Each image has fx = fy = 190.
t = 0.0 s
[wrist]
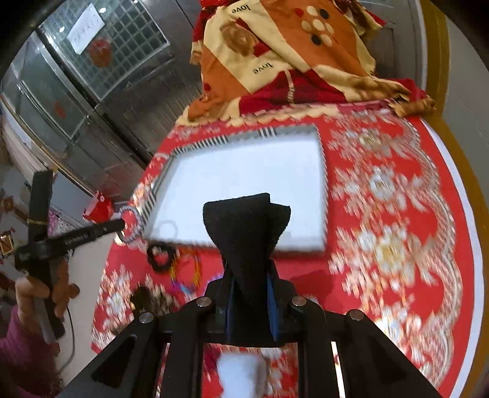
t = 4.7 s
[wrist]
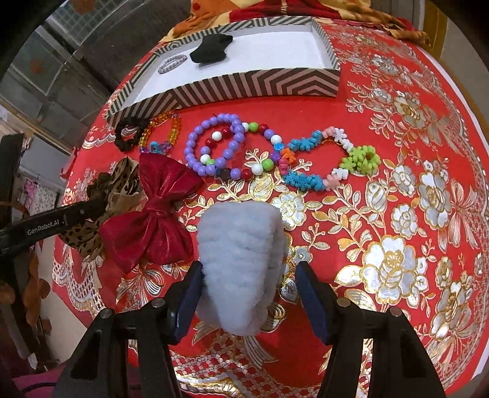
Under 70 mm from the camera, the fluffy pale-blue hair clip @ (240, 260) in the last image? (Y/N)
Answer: N
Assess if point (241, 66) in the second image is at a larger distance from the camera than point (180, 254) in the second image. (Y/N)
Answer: Y
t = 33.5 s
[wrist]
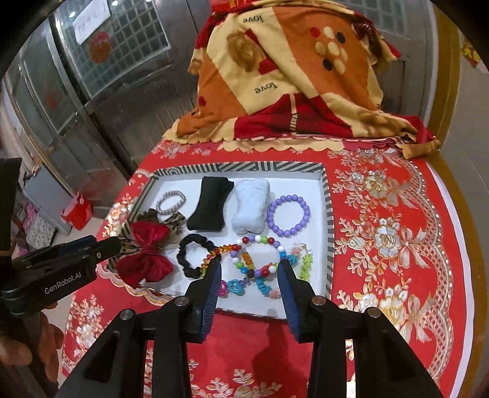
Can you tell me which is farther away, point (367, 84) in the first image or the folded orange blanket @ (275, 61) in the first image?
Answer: the folded orange blanket @ (275, 61) in the first image
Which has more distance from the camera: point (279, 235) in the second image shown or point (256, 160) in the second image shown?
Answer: point (256, 160) in the second image shown
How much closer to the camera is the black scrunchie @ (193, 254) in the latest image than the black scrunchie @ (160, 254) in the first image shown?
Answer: 51 mm
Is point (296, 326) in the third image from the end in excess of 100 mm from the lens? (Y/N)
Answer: N
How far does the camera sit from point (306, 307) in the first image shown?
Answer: roughly 74 mm
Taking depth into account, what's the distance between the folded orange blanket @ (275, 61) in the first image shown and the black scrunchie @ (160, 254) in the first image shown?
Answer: roughly 563 mm
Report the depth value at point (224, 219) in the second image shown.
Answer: roughly 109 mm
